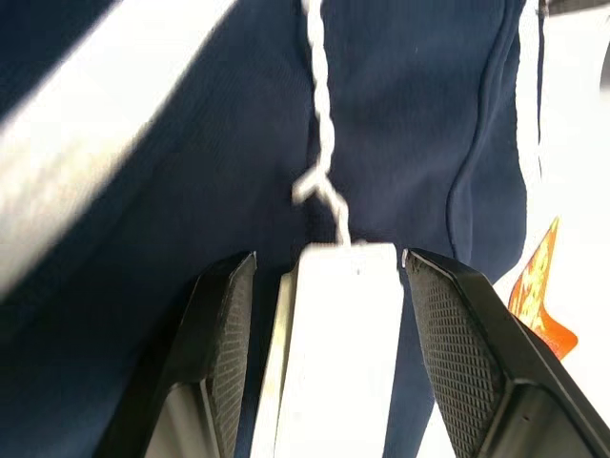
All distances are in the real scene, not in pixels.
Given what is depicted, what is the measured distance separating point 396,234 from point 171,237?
7.4 cm

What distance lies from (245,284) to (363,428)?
6.5cm

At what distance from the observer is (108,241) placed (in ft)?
0.243

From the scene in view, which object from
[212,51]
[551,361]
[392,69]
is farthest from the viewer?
[392,69]

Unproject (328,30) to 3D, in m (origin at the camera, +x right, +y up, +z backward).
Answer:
(0.007, 0.052, -0.098)

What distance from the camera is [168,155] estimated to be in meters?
0.080

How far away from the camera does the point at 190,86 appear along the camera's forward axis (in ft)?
0.262

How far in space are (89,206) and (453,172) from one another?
0.120 metres

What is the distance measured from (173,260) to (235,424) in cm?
3.7

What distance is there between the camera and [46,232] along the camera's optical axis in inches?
2.74

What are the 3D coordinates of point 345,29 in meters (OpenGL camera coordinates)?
(0.012, 0.054, -0.101)

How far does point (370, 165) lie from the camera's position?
0.110 meters

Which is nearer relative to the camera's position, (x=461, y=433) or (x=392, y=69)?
(x=461, y=433)

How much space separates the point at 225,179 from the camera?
0.290 ft

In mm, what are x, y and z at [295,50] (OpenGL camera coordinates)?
(-1, 45, -94)

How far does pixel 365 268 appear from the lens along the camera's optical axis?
0.333 ft

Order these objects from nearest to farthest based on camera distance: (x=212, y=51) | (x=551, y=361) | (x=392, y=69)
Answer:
1. (x=551, y=361)
2. (x=212, y=51)
3. (x=392, y=69)

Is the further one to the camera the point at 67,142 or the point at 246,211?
the point at 246,211

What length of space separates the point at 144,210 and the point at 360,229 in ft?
0.209

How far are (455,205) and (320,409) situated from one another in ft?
0.290

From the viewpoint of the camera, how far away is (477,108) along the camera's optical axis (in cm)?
13.7

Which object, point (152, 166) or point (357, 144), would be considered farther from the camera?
point (357, 144)

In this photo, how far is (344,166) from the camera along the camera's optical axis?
10.7 cm
